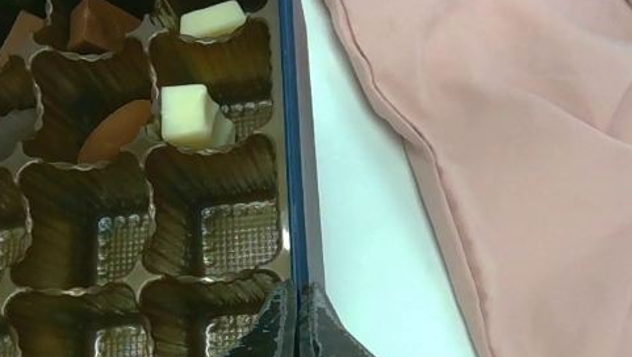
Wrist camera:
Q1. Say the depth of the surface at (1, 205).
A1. 201 mm

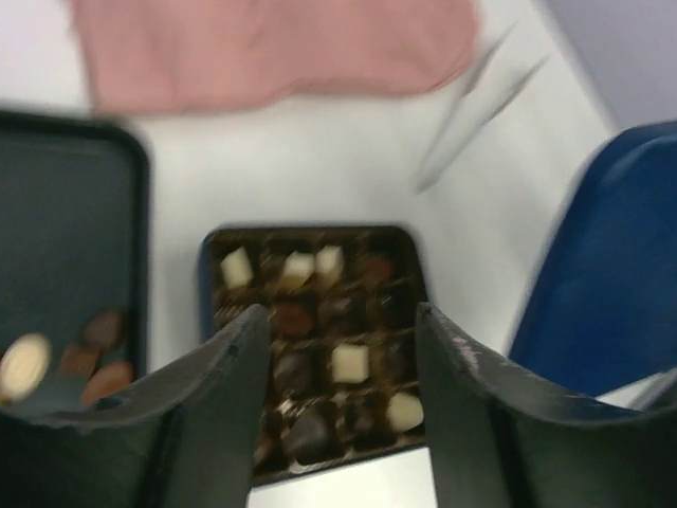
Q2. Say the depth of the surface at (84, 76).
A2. 392 mm

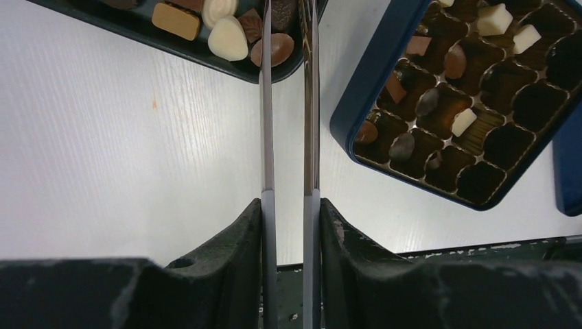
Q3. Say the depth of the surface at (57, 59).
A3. 235 mm

